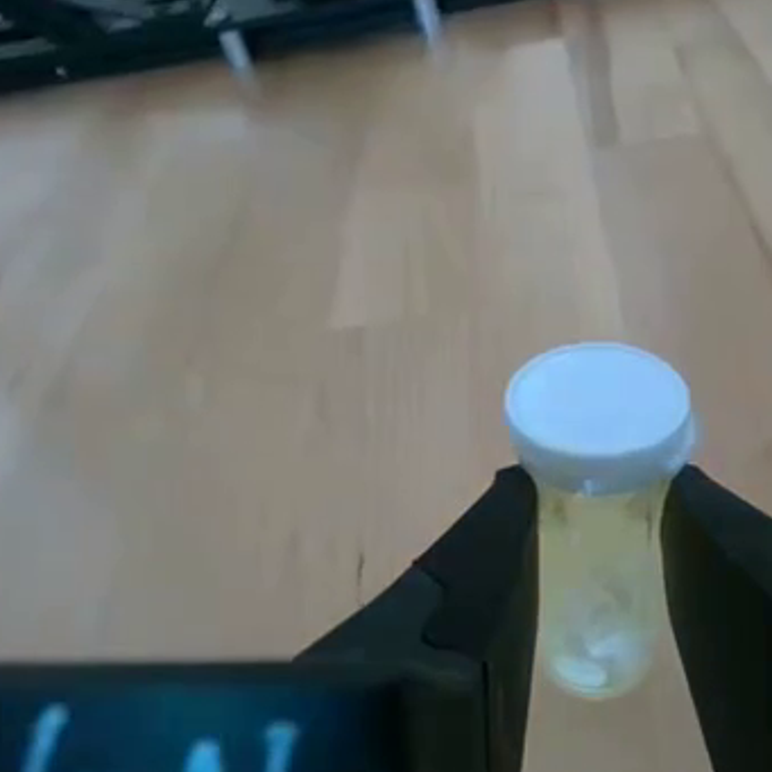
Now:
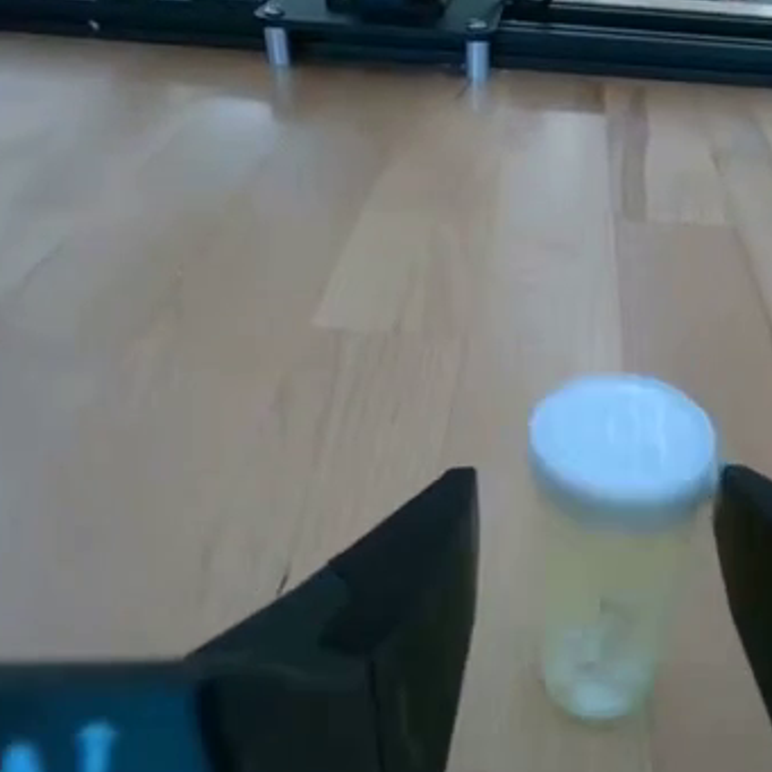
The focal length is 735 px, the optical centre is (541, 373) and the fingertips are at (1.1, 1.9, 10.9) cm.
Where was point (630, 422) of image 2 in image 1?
[601, 388]
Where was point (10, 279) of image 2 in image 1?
[64, 343]
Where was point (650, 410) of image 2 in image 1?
[620, 373]
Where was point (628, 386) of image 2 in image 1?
[605, 355]
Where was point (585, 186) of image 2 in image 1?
[557, 122]
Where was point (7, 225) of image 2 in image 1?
[47, 292]
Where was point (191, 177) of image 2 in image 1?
[191, 205]
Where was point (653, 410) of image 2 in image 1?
[622, 373]
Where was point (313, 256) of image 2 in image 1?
[318, 259]
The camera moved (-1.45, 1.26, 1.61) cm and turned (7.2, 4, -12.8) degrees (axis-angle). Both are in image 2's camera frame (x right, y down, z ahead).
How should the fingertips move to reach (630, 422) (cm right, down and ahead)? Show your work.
Match in image 1: (601, 388)
Lens distortion: small
With the camera's turn undone = (601, 388) rotated by (-7.2, -4, 12.8) degrees = (535, 488)
Disparity in x = 535 - 630 = -95 px
Pixels from centre = 535 - 541 = -6 px
Depth = (focal length × move right - pixels from centre × move ahead) / disparity = (735 × (-1.45) - (-6) × 1.61) / (-95) = (-1065.75 - (-9.66)) / (-95) = -1056.09 / (-95) = 11.1 cm
Right of the camera = (x - centre x) × depth / focal length = (630 - 541) × 11.1 / 735 = 1.3 cm
Down from the camera = (y - centre y) × depth / focal length = (422 - 373) × 11.1 / 735 = 0.7 cm
From the fingertips = (right, down, depth) - fingertips = (1.3, 0.7, 11.1) - (1.1, 1.9, 10.9) = (0.2, -1.2, 0.2) cm
Is that point where the fingertips would close? maybe
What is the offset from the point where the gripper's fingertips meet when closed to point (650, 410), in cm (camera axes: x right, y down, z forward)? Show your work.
Match in image 1: (620, 373)
Lens distortion: small
With the camera's turn undone = (620, 373) rotated by (-7.2, -4, 12.8) degrees = (557, 477)
Disparity in x = 557 - 650 = -93 px
Pixels from centre = 557 - 541 = 16 px
Depth = (focal length × move right - pixels from centre × move ahead) / disparity = (735 × (-1.45) - 16 × 1.61) / (-93) = (-1065.75 - 25.76) / (-93) = -1091.51 / (-93) = 11.7 cm
Right of the camera = (x - centre x) × depth / focal length = (650 - 541) × 11.7 / 735 = 1.7 cm
Down from the camera = (y - centre y) × depth / focal length = (410 - 373) × 11.7 / 735 = 0.6 cm
From the fingertips = (right, down, depth) - fingertips = (1.7, 0.6, 11.7) - (1.1, 1.9, 10.9) = (0.6, -1.3, 0.8) cm
Is that point where the fingertips would close? maybe
